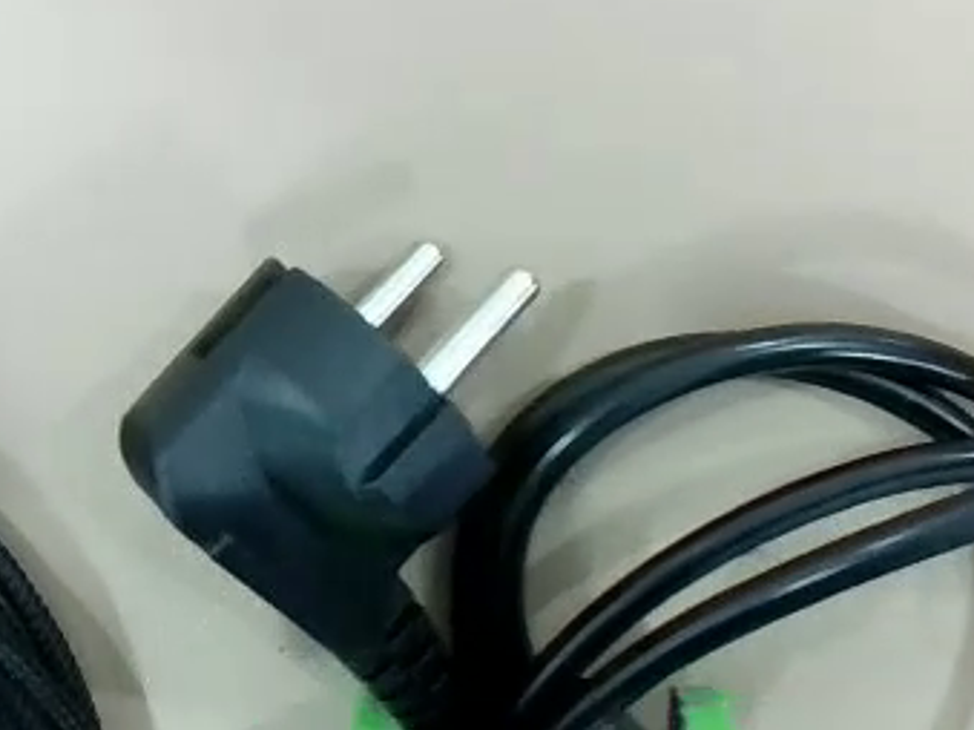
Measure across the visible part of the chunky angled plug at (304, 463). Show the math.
Physical size ≈ 4.0 cm
Edges: (125, 422), (464, 500)
Size in the image = √((464 − 125)² + (500 − 422)²) = 348 px
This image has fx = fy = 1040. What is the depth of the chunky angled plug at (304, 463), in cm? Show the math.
Distance = focal length × physical size / size in the image = 1040 × 4.0 / 348 = 12.0 cm
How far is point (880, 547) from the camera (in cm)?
12.6
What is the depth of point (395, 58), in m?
0.123
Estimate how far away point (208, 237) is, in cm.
12.8
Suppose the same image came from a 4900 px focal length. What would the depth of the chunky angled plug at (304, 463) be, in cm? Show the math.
Distance = focal length × physical size / size in the image = 4900 × 4.0 / 348 = 56.3 cm
